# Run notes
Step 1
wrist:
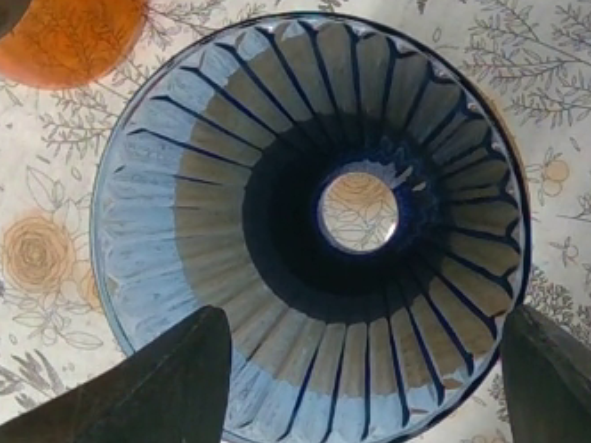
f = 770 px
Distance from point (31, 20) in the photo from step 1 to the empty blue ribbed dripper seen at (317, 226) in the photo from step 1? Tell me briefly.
They're about 164 millimetres apart.

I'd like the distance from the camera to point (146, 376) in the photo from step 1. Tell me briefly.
I'd estimate 105 millimetres.

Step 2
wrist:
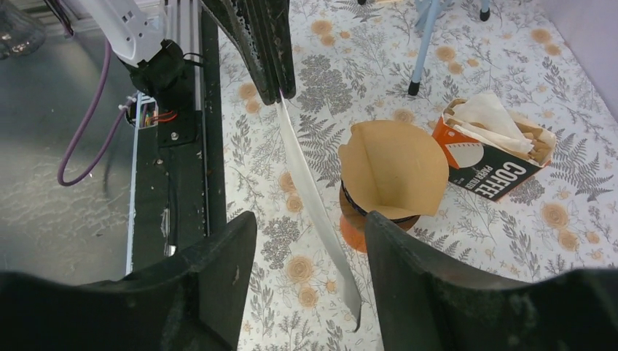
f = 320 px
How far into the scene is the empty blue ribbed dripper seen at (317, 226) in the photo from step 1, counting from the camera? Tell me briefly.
About 231 millimetres.

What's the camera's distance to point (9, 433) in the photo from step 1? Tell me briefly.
Its depth is about 90 millimetres.

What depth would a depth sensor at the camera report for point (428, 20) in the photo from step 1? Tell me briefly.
I'd say 345 millimetres.

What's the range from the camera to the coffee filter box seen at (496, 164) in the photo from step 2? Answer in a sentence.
The camera is 432 millimetres from the coffee filter box seen at (496, 164) in the photo from step 2.

